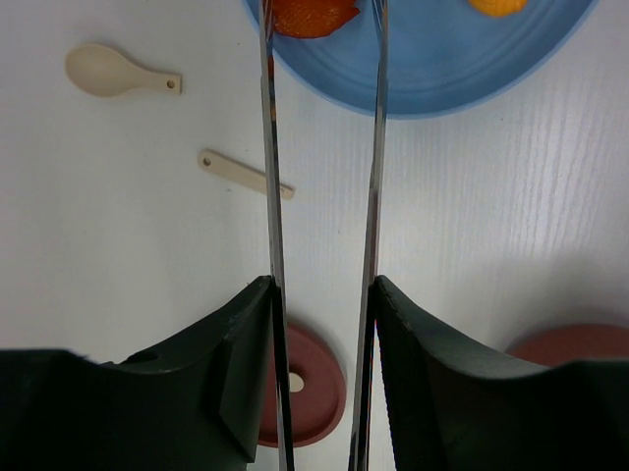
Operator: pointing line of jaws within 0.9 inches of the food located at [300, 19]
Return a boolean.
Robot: false
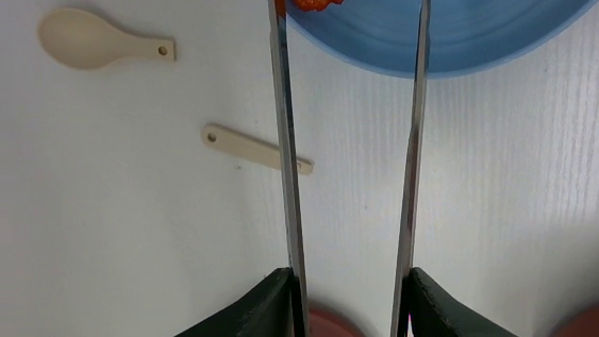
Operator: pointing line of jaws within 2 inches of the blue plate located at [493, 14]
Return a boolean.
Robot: false
